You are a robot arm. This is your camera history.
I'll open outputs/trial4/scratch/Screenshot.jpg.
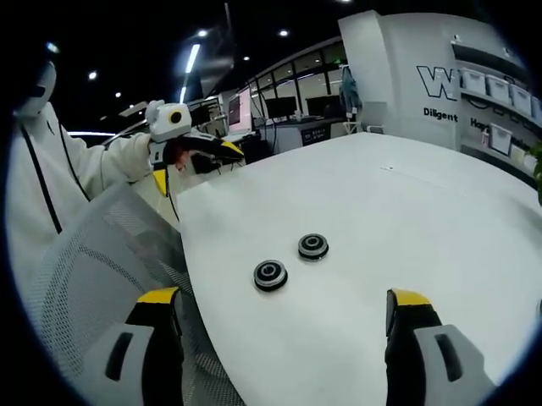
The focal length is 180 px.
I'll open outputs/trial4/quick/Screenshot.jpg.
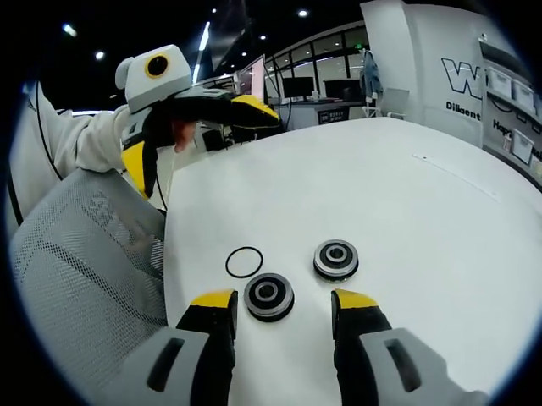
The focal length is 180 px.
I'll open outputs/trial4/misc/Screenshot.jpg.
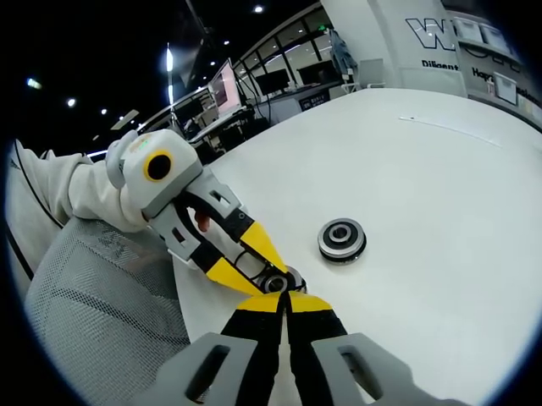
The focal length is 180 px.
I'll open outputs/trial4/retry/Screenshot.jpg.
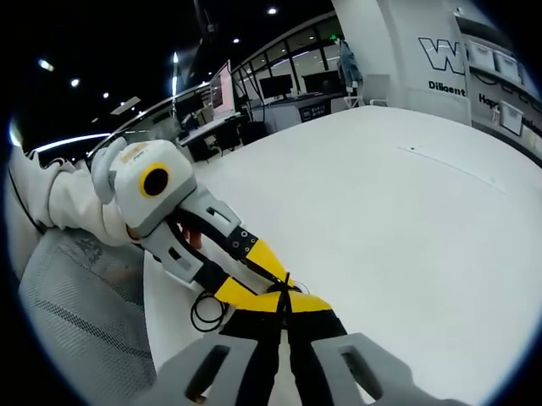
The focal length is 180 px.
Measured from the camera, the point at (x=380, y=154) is 12.8 inches away.
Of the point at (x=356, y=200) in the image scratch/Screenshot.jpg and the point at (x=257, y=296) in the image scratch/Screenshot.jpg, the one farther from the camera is the point at (x=356, y=200) in the image scratch/Screenshot.jpg.
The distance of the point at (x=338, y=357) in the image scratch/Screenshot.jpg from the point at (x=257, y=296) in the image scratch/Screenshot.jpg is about 5.0 inches.
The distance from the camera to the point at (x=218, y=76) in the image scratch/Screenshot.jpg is 24.9 inches.
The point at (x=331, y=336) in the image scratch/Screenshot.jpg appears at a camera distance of 5.7 inches.
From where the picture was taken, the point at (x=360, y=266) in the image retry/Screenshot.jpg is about 6.2 inches away.
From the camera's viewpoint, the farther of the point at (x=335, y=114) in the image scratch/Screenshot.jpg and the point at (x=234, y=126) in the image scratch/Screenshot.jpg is the point at (x=335, y=114) in the image scratch/Screenshot.jpg.
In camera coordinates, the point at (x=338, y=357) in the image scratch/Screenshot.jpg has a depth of 4.8 inches.
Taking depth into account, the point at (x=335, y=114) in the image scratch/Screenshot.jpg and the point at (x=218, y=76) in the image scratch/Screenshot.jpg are 83.4 inches apart.
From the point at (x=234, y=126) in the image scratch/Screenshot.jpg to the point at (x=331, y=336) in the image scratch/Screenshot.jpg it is 40.2 inches.
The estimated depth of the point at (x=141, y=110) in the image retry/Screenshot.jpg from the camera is 128.9 inches.
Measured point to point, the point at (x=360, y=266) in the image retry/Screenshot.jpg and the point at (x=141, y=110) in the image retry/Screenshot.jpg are 223.2 inches apart.
